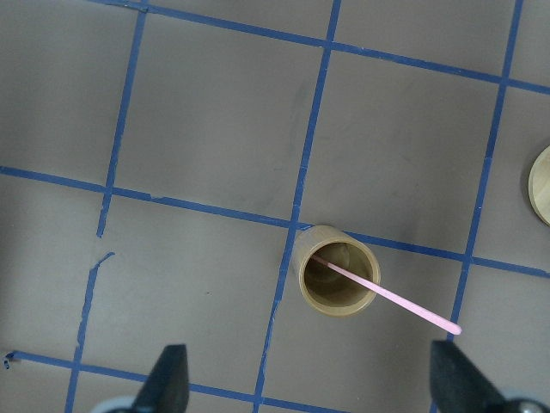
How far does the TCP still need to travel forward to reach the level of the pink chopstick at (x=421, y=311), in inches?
7.4 inches

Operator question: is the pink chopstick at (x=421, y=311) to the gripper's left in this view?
no

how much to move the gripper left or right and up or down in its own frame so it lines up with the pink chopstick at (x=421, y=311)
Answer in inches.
4.5 inches right and 2.1 inches down

